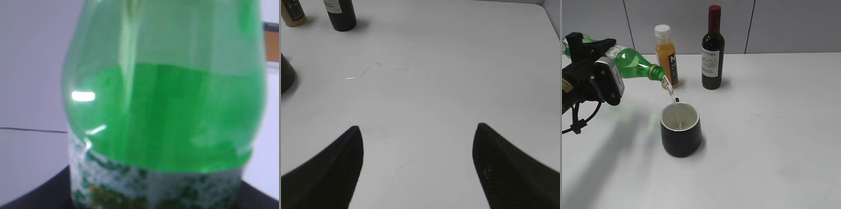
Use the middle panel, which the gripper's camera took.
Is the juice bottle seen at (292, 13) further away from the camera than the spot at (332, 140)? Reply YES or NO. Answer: YES.
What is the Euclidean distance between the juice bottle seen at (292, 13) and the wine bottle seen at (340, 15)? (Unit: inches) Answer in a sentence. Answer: The real-world distance between the juice bottle seen at (292, 13) and the wine bottle seen at (340, 15) is approximately 4.8 in.
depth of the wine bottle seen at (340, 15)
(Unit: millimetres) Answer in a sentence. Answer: The wine bottle seen at (340, 15) sits 486 mm from the camera.
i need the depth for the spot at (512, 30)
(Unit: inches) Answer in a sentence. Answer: The spot at (512, 30) lies at roughly 20.7 in from the camera.
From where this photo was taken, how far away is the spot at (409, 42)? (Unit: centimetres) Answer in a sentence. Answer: The z-distance from the camera to the spot at (409, 42) is 49.8 cm.
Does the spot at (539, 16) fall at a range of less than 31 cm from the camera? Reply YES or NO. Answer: NO.
